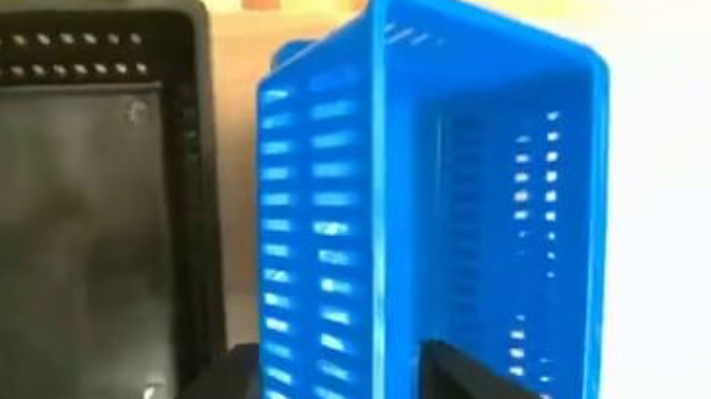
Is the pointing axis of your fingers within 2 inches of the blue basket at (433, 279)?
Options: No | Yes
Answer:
No
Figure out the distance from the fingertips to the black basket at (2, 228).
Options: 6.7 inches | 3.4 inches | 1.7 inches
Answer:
6.7 inches
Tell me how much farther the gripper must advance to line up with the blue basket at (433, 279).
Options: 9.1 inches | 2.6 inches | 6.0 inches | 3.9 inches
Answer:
6.0 inches
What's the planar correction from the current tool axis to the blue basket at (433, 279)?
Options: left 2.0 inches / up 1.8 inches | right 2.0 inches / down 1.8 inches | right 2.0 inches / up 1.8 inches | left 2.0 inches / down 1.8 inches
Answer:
right 2.0 inches / down 1.8 inches
